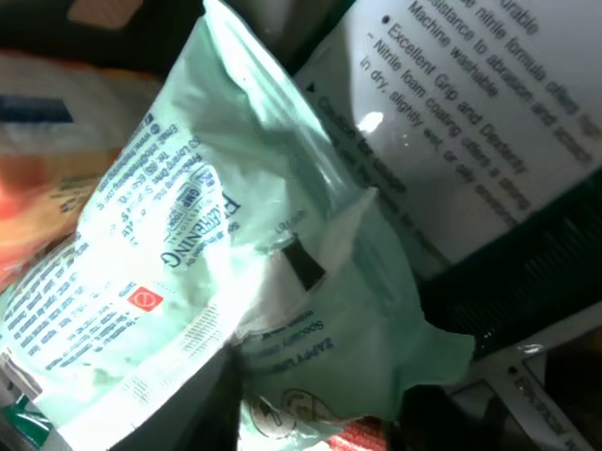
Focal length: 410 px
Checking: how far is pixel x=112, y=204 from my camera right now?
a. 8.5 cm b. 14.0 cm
a. 8.5 cm
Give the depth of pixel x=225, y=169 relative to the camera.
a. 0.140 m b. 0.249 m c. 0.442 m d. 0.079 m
d. 0.079 m
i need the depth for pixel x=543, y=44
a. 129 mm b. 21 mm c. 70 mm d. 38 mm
c. 70 mm
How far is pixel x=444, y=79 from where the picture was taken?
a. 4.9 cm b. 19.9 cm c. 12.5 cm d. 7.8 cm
d. 7.8 cm
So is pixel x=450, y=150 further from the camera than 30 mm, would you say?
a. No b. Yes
b. Yes
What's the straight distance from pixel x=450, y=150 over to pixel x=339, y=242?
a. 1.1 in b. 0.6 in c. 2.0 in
a. 1.1 in
